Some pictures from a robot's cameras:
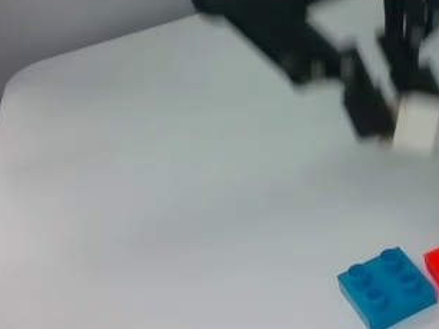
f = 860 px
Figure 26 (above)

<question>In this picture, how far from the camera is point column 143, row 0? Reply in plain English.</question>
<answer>Looking through the camera, point column 143, row 0 is about 68.2 centimeters away.</answer>
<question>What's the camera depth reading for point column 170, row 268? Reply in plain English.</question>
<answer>Looking through the camera, point column 170, row 268 is about 43.9 centimeters away.</answer>
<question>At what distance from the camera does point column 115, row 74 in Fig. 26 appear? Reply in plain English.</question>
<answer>The camera is separated from point column 115, row 74 in Fig. 26 by 62.6 centimeters.</answer>
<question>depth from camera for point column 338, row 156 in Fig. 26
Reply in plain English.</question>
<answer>The scene depth at point column 338, row 156 in Fig. 26 is 46.7 centimeters.</answer>
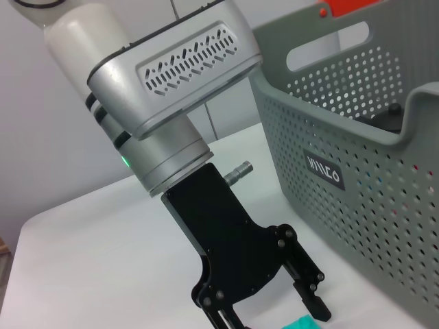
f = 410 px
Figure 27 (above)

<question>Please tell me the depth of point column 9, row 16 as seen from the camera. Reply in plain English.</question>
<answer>From the viewpoint of this photo, point column 9, row 16 is 57.7 centimeters away.</answer>
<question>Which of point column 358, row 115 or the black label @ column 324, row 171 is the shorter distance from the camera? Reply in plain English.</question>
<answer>Comparing point column 358, row 115 and the black label @ column 324, row 171, the smaller distance from the camera belongs to the black label @ column 324, row 171.</answer>
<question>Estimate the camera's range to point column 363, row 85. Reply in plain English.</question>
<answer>The z-distance from the camera to point column 363, row 85 is 52.0 centimeters.</answer>
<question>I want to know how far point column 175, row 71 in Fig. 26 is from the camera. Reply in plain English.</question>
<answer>Point column 175, row 71 in Fig. 26 lies at roughly 60.2 centimeters from the camera.</answer>
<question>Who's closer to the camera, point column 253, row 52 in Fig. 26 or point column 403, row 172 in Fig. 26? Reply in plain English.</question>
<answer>For point column 253, row 52 in Fig. 26 versus point column 403, row 172 in Fig. 26, closer to the camera is point column 403, row 172 in Fig. 26.</answer>
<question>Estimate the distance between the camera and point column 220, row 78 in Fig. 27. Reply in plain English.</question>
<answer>Looking through the camera, point column 220, row 78 in Fig. 27 is about 25.6 centimeters away.</answer>
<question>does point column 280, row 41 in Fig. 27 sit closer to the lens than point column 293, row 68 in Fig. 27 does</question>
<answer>Yes.</answer>
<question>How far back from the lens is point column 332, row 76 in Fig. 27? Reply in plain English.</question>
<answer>Point column 332, row 76 in Fig. 27 has a depth from the camera of 50.5 centimeters.</answer>
